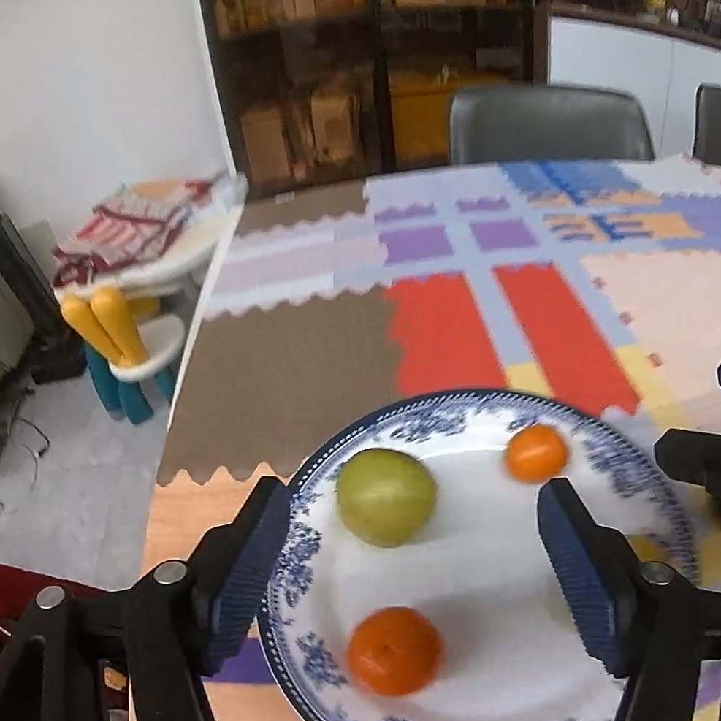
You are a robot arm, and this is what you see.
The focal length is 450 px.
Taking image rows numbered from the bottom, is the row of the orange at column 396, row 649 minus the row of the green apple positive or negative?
negative
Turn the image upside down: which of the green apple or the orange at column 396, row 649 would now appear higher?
the orange
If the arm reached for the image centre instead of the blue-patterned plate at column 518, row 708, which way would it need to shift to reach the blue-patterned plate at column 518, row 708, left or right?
right
